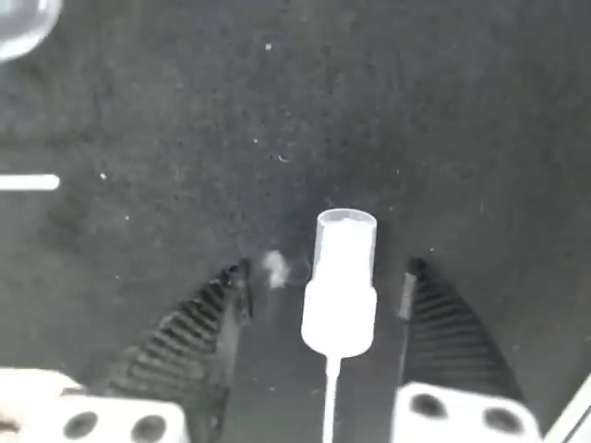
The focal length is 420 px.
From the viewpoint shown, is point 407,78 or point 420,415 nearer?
point 420,415

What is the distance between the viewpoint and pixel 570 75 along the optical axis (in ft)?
0.358

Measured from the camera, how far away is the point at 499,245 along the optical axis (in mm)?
131

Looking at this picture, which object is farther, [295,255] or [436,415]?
[295,255]

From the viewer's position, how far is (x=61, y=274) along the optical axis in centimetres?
14.1

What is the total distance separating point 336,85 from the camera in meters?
0.112

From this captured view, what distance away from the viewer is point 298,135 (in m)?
0.118

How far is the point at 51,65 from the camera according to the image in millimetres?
112

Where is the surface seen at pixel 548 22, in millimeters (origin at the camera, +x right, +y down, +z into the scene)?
(64, -49, 104)

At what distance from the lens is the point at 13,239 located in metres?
0.136

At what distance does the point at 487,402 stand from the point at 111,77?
0.382 feet

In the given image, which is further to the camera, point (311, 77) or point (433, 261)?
point (433, 261)

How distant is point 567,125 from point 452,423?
88 millimetres

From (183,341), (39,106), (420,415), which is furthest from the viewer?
(39,106)

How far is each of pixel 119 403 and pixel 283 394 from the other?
96 mm

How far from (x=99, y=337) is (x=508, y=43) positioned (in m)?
0.160

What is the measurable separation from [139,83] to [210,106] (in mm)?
20

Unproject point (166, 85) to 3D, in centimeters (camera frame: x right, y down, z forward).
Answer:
(-3.4, -3.6, 11.4)

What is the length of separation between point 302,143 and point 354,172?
1.7cm

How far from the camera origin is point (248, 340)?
0.150 meters

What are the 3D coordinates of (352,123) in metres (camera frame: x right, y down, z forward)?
(0.017, -0.026, 0.117)

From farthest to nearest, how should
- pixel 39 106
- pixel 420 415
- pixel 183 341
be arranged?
pixel 39 106
pixel 183 341
pixel 420 415

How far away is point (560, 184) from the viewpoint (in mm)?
122
